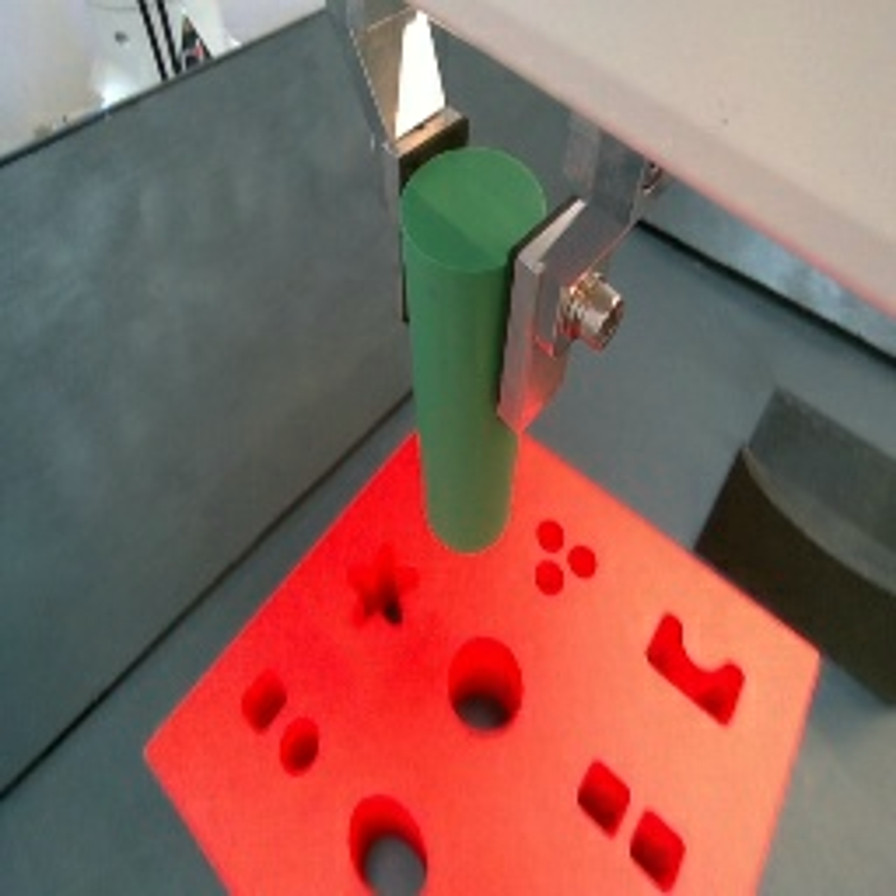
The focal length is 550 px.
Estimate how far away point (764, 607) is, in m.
0.333
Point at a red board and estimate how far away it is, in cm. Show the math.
Pixel: (649, 740)
Edge pixels: (215, 668), (817, 668)
Size in the image = 817 − 215 = 602 px
Physical size ≈ 29.1 cm
Depth = focal length × physical size ÷ size in the image = 550 × 29.1 ÷ 602 = 26.6 cm
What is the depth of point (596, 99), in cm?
7.3
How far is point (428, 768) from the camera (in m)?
0.241
